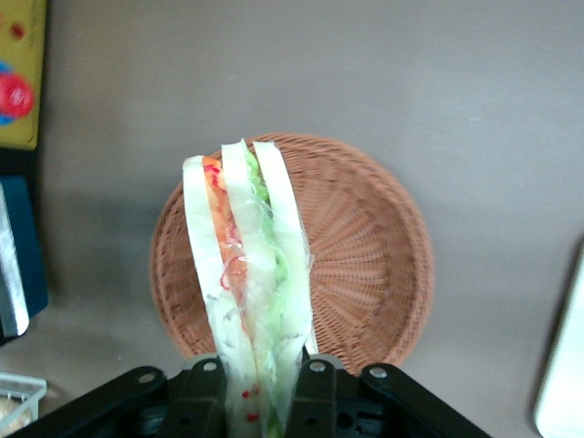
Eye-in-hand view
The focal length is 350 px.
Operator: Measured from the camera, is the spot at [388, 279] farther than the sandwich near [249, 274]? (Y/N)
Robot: Y
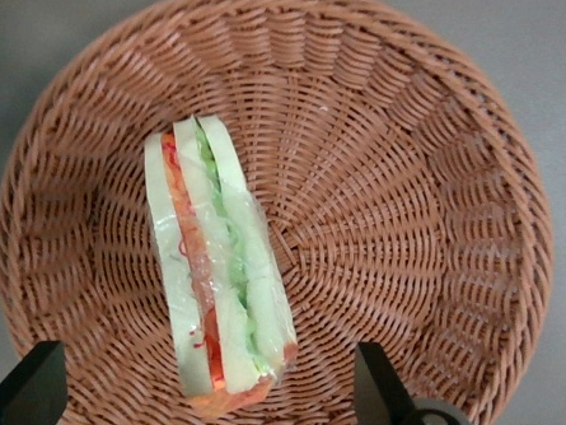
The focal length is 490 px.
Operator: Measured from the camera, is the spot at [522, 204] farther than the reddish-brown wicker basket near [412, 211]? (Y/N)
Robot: N
